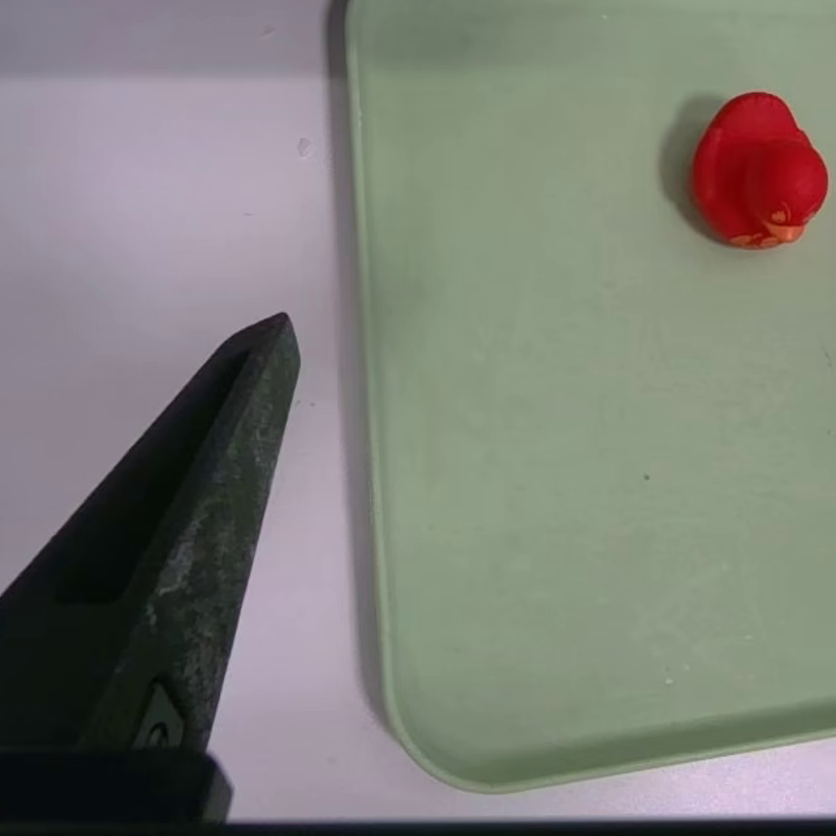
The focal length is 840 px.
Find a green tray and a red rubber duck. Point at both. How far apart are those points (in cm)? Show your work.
Green tray: pixel (641, 616), depth ≈ 26.8 cm
Red rubber duck: pixel (757, 167), depth ≈ 26.1 cm
Difference in the image plane ≈ 14.6 cm
Depth difference = 26.8 - 26.1 = 0.7 cm
Straight-line distance = sqrt(difference in the image plane^2 + depth difference^2) = sqrt(14.6^2 + 0.7^2) = 14.6 cm
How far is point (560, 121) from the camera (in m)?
0.285
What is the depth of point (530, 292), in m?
0.274
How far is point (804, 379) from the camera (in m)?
0.291
